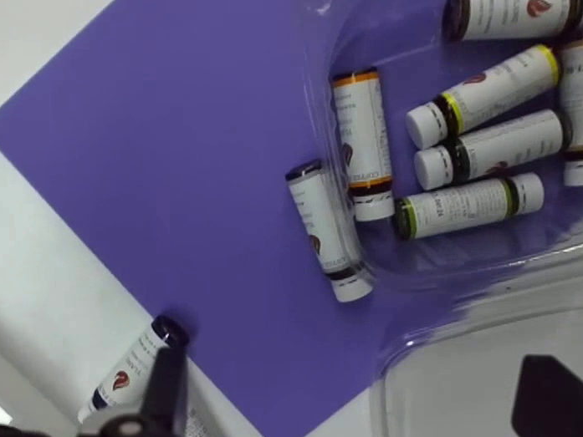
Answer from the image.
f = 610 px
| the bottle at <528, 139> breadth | 2.5 cm |
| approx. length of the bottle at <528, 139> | 8.3 cm |
